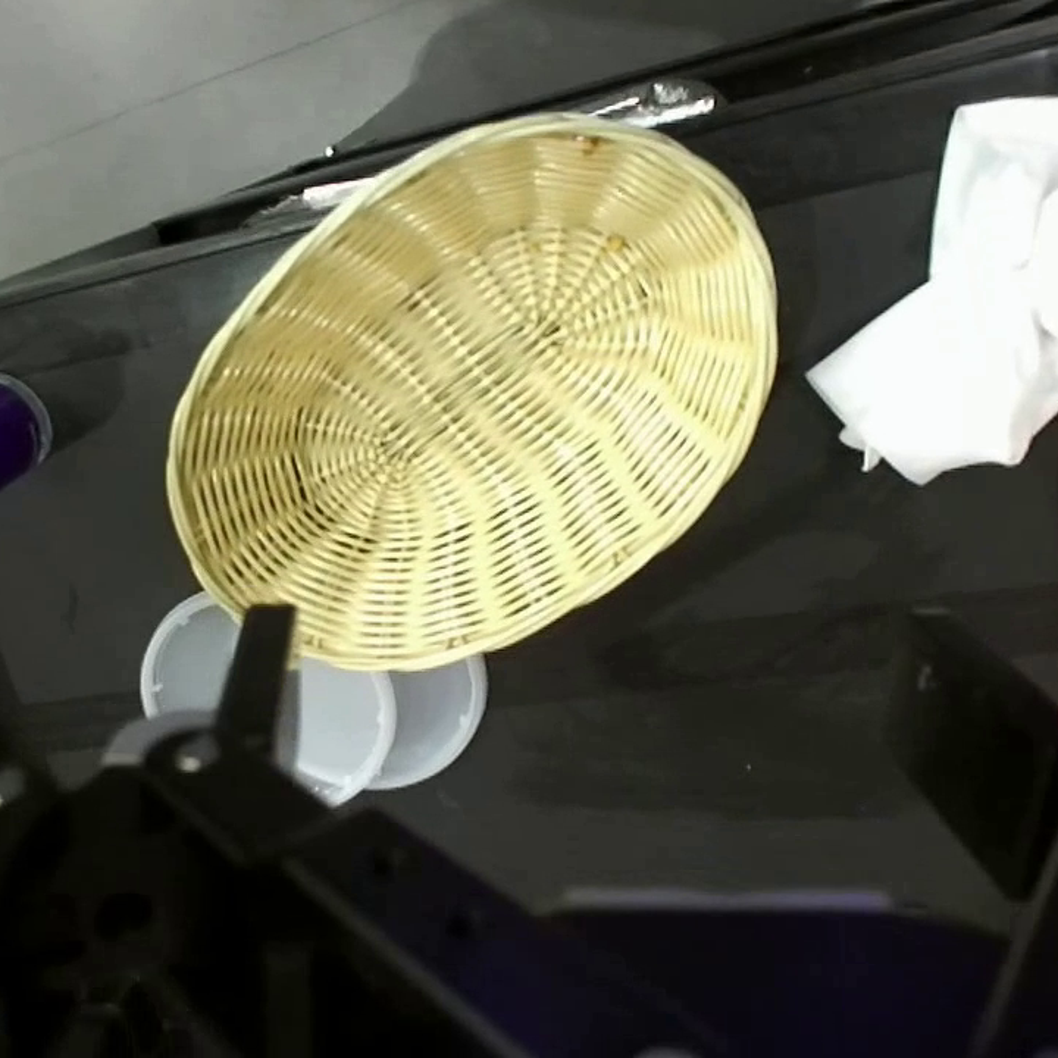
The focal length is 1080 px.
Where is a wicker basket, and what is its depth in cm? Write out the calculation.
Location: (473, 406)
Opposite edges: (221, 600), (736, 191)
Size in the image = √((736 − 221)² + (600 − 191)²) = 658 px
Physical size ≈ 23.9 cm
Distance from the camera = focal length × physical size / size in the image = 1080 × 23.9 / 658 = 39.2 cm
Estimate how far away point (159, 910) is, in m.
0.113
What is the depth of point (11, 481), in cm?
45.3
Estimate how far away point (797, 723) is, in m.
0.451
